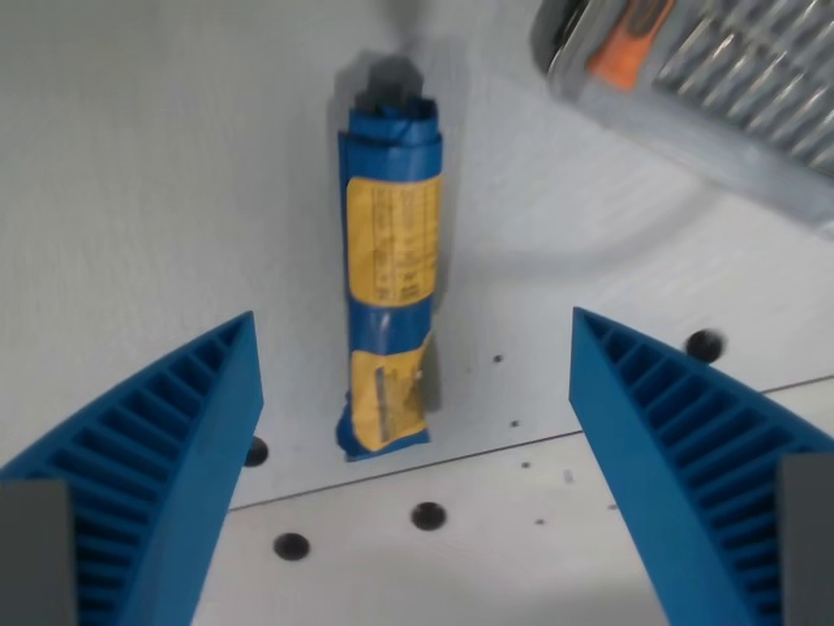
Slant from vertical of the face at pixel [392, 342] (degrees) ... 86
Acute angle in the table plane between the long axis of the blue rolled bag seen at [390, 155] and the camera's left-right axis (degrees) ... 88
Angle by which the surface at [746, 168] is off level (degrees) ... 5
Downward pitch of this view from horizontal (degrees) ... 62
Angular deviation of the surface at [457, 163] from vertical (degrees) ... 90
